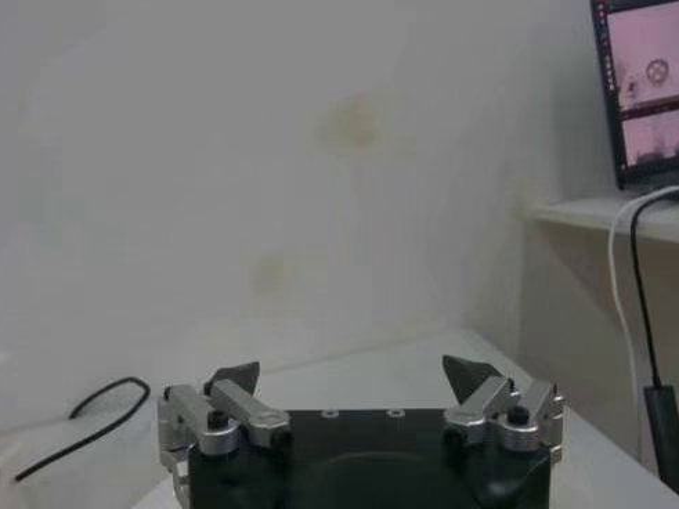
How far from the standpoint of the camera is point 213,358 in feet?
2.102

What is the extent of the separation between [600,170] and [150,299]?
26.77 inches

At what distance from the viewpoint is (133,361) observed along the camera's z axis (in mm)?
627

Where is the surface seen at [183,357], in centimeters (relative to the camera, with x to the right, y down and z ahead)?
(-22.0, 14.5, 63.5)

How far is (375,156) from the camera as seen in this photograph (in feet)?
2.078

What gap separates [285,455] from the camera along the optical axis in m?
0.140

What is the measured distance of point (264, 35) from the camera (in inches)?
23.22

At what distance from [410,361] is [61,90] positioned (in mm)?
565

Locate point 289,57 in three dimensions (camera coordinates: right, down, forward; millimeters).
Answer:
(-65, -257, 598)

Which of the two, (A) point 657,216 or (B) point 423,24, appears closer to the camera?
(A) point 657,216

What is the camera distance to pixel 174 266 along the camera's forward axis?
61.5cm

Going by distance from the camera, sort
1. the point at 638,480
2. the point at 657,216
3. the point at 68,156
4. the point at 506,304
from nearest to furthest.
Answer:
the point at 638,480 → the point at 657,216 → the point at 68,156 → the point at 506,304

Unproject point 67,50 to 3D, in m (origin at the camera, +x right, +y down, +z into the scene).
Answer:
(-0.338, -0.253, 0.559)

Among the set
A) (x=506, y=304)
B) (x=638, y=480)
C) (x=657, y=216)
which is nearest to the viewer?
(x=638, y=480)

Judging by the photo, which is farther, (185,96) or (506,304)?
(506,304)

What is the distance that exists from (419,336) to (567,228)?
10.83 inches

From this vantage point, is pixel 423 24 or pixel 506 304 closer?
pixel 423 24

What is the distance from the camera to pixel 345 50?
607mm

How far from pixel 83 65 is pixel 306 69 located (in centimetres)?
27.9

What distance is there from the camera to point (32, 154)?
0.571 meters

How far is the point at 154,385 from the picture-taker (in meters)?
0.636

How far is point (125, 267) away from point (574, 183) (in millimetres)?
654

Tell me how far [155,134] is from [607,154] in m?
0.644
